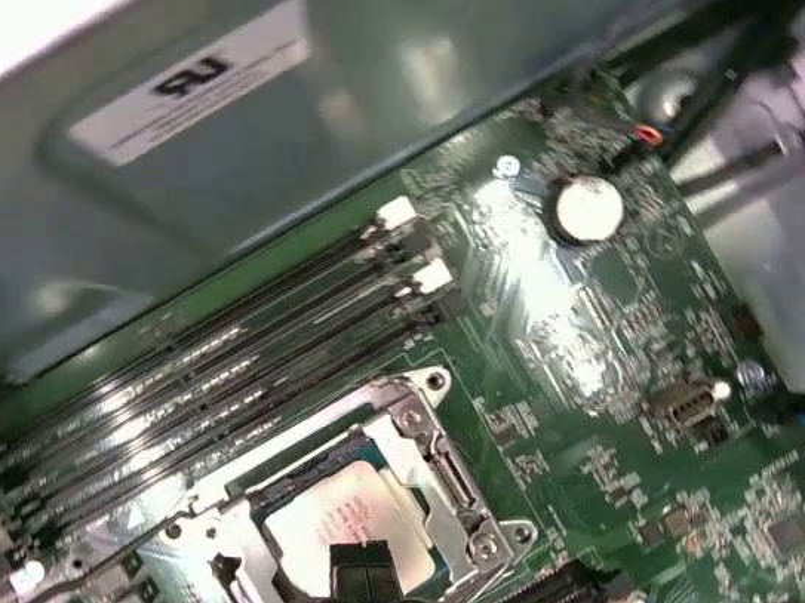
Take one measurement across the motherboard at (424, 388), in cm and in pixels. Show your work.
Actual span ≈ 24.0 cm
Edges: (18, 388), (783, 388)
Span in the image = 783 - 18 = 765 px
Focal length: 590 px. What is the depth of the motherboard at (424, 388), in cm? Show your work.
Distance from the camera = focal length × actual span / span in the image = 590 × 24.0 / 765 = 18.5 cm
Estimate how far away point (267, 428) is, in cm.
18.2
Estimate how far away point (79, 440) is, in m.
0.181
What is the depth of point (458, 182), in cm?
18.2
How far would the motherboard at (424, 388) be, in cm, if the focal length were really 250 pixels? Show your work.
Distance from the camera = focal length × actual span / span in the image = 250 × 24.0 / 765 = 7.8 cm
